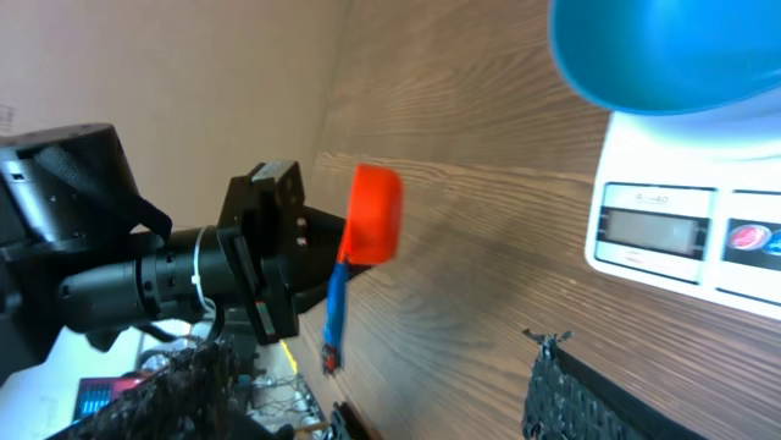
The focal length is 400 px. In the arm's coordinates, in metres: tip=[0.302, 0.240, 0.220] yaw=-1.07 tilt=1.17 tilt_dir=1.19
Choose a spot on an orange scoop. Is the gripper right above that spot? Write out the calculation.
Orange scoop: at (370, 240)
Spot straight below the gripper: (741, 369)
Offset right in the picture ≈ -0.104 m
Offset up in the picture ≈ 0.068 m
Picture right, in the arm's axes = (cos(yaw), sin(yaw)) = (cos(-1.07), sin(-1.07)) = (0.480, -0.877)
Picture up, in the arm's axes = (-sin(yaw), cos(yaw)) = (0.877, 0.480)
Move = offset right · picture right + offset up · picture up = -0.104 · (0.480, -0.877) + 0.068 · (0.877, 0.480) = (0.010, 0.124) m
Goal = tip + move = (0.302, 0.240) + (0.010, 0.124) = (0.312, 0.364) m
Distance to move = √(0.010² + 0.124²) = 0.124 m
Lined up (within 0.02 m)? 0.124 ≥ 0.02, so no
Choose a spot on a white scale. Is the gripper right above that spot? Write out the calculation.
White scale: at (685, 236)
Spot straight below the gripper: (741, 369)
Offset right in the picture ≈ -0.003 m
Offset up in the picture ≈ 0.072 m
Picture right, in the arm's axes = (cos(yaw), sin(yaw)) = (cos(-1.07), sin(-1.07)) = (0.480, -0.877)
Picture up, in the arm's axes = (-sin(yaw), cos(yaw)) = (0.877, 0.480)
Move = offset right · picture right + offset up · picture up = -0.003 · (0.480, -0.877) + 0.072 · (0.877, 0.480) = (0.062, 0.037) m
Goal = tip + move = (0.302, 0.240) + (0.062, 0.037) = (0.364, 0.277) m
Distance to move = √(0.062² + 0.037²) = 0.072 m
Lined up (within 0.02 m)? 0.072 ≥ 0.02, so no
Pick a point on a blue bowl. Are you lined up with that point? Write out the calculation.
Blue bowl: at (657, 56)
Spot straight below the gripper: (741, 369)
Offset right in the picture ≈ 0.016 m (as if seen from straight overhead; perspective puts the point's pixel left of the landing spot)
Offset up in the picture ≈ 0.177 m
Picture right, in the arm's axes = (cos(yaw), sin(yaw)) = (cos(-1.07), sin(-1.07)) = (0.480, -0.877)
Picture up, in the arm's axes = (-sin(yaw), cos(yaw)) = (0.877, 0.480)
Move = offset right · picture right + offset up · picture up = 0.016 · (0.480, -0.877) + 0.177 · (0.877, 0.480) = (0.163, 0.071) m
Goal = tip + move = (0.302, 0.240) + (0.163, 0.071) = (0.465, 0.311) m
Distance to move = √(0.163² + 0.071²) = 0.178 m
Lined up (within 0.02 m)? 0.178 ≥ 0.02, so no
